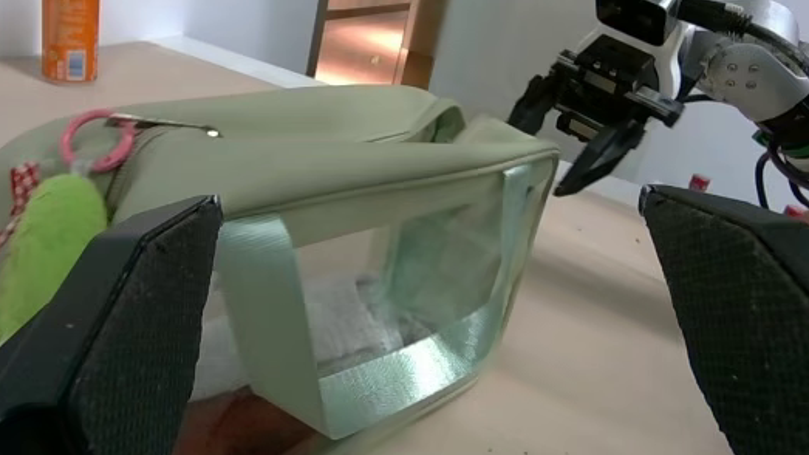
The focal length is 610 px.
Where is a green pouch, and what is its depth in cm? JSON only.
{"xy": [381, 217], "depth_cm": 22.3}
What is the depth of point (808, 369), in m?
0.064
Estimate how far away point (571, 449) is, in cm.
31.9
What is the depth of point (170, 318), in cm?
8.0
